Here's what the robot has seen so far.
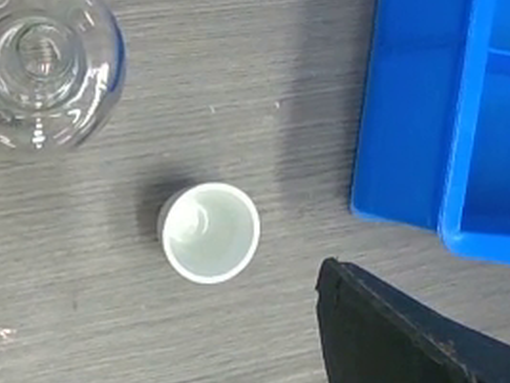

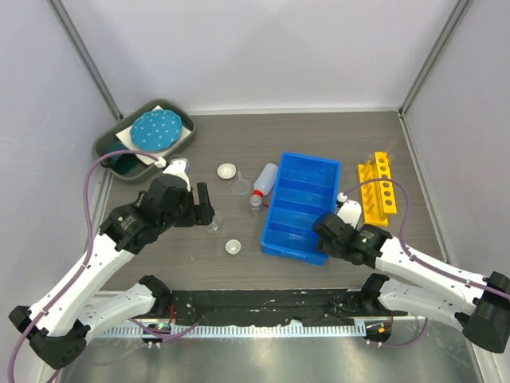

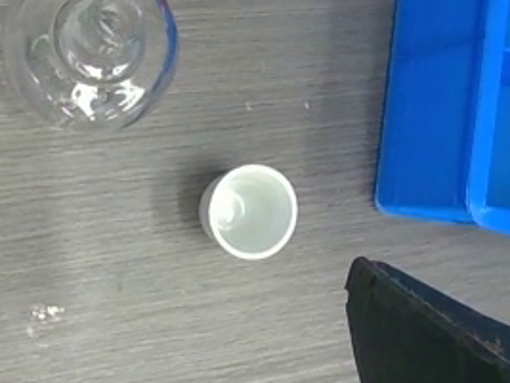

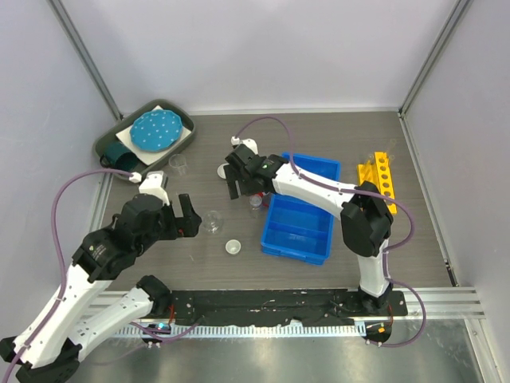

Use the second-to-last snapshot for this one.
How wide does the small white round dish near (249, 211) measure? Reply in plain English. A grasp on the small white round dish near (249, 211) requires a jaw opening of about 1.9 in.
